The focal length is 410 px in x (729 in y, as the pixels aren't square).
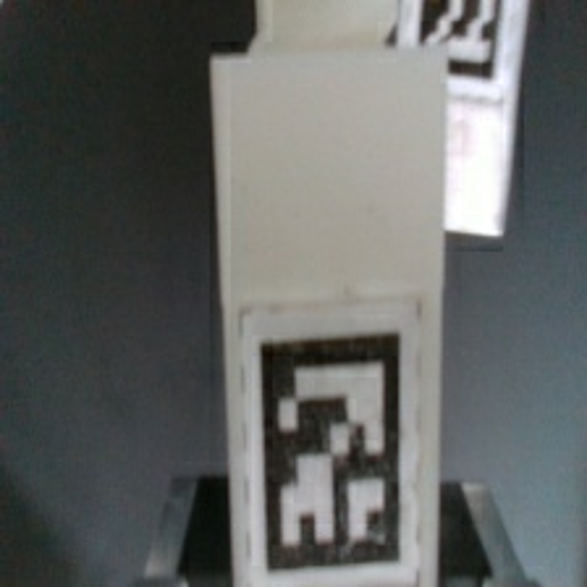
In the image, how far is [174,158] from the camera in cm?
12.9

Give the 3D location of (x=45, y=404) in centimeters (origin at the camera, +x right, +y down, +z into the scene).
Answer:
(-8.4, 2.2, 13.8)

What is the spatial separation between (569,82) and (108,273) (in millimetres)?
148

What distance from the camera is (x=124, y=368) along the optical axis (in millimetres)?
137

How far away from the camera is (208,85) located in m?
0.127

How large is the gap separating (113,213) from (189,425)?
1.80 inches

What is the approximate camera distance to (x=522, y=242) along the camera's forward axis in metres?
0.132

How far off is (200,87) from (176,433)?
64 mm

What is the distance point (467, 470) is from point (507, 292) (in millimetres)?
36

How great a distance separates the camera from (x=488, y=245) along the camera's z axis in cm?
13.2

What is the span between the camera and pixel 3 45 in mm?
125

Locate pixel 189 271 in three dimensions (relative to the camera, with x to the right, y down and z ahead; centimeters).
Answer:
(-3.5, -0.3, 13.3)

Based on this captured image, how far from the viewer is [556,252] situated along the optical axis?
13.2 cm

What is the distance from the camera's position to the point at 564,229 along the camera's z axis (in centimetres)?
13.2
